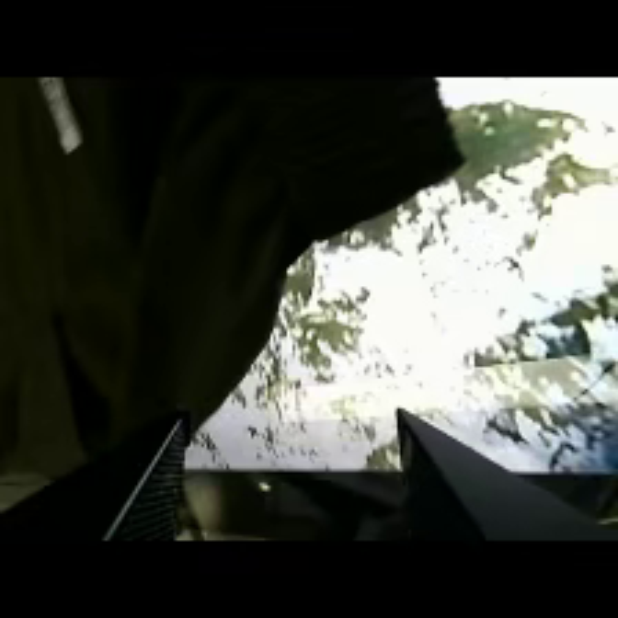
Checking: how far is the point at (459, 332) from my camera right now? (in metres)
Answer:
roughly 0.182 m
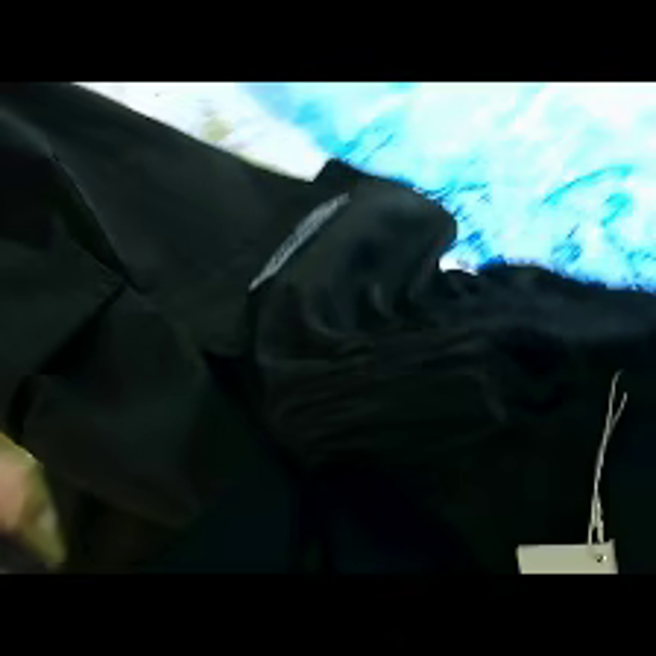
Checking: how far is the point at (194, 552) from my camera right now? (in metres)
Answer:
roughly 0.110 m
